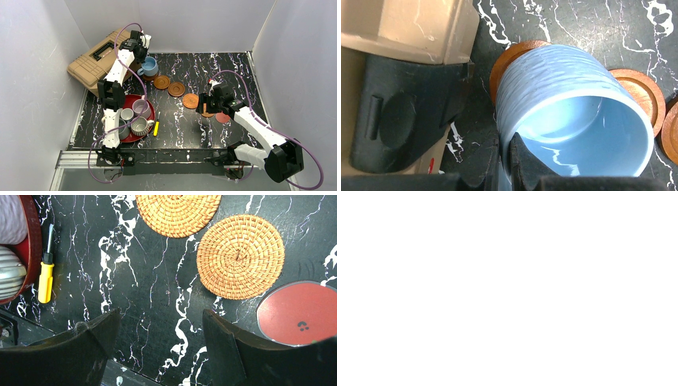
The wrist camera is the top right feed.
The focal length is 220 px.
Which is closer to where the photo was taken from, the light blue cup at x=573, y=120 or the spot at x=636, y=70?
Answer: the light blue cup at x=573, y=120
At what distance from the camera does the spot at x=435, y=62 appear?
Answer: 98 millimeters
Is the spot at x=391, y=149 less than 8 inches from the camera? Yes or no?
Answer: yes
